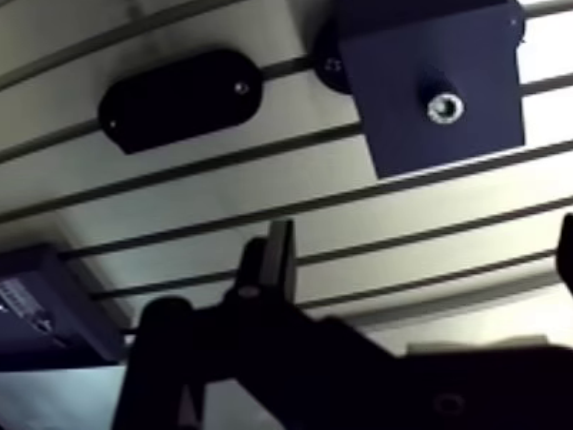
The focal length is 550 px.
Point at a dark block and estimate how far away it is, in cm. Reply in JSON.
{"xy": [430, 22], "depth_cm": 21.6}
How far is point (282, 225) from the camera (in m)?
0.16
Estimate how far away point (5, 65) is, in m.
0.29
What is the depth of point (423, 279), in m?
0.42
